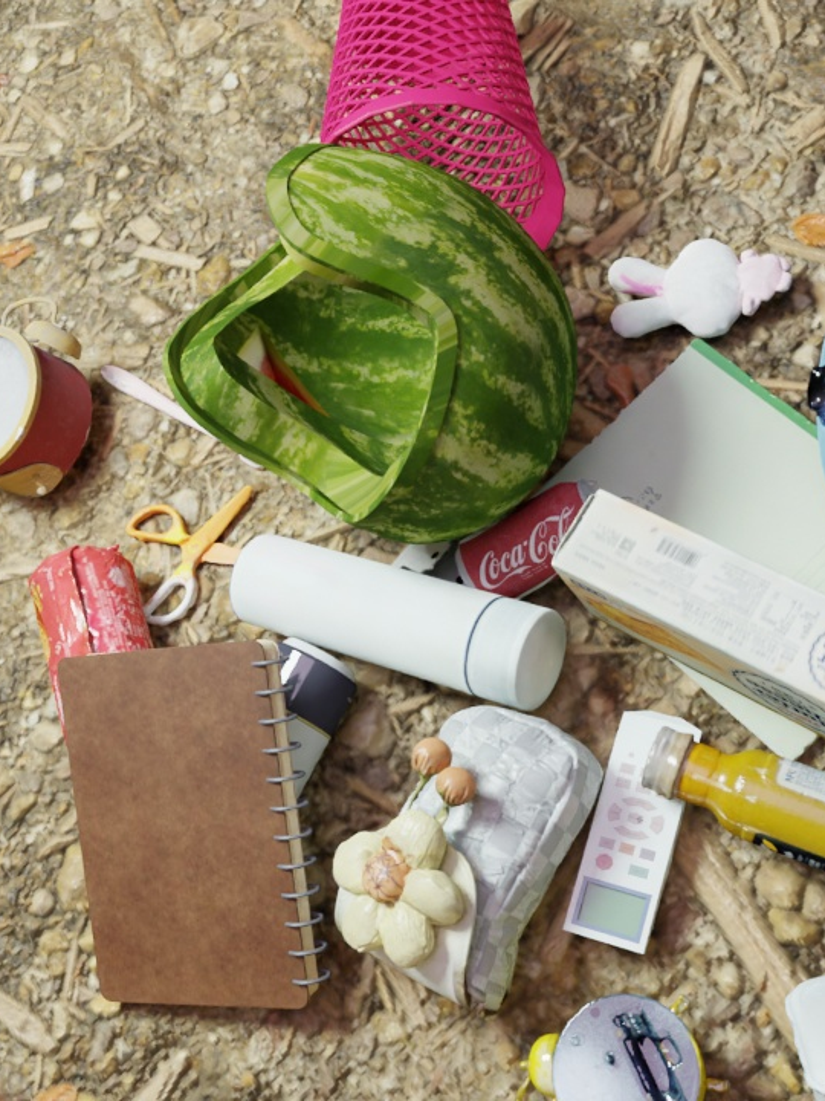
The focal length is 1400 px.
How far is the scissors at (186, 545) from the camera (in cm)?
102.8
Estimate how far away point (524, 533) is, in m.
0.890
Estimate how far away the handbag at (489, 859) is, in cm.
83.1
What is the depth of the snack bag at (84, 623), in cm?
97.8
